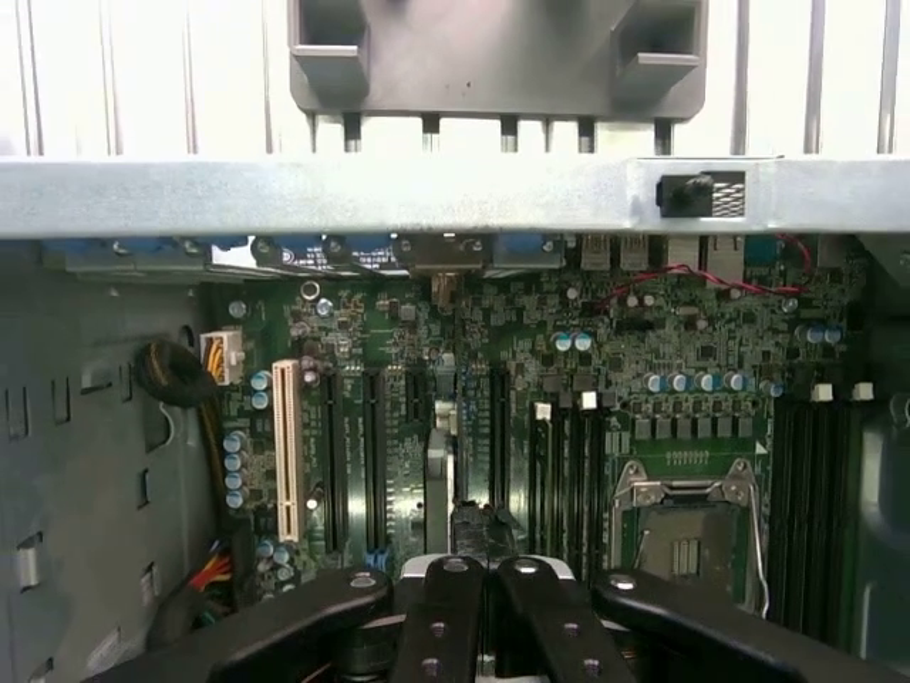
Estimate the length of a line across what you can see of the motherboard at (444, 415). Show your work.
Physical size ≈ 27.4 cm
Edges: (223, 408), (774, 426)
Apparent size = √((774 − 223)² + (426 − 408)²) = 551 px
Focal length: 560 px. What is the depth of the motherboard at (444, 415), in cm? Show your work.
Depth = focal length × physical size ÷ apparent size = 560 × 27.4 ÷ 551 = 27.8 cm
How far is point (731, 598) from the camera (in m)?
0.28
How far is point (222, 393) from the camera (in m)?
0.27
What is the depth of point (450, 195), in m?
0.12
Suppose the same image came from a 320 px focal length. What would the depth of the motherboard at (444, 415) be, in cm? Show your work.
Depth = focal length × physical size ÷ apparent size = 320 × 27.4 ÷ 551 = 15.9 cm
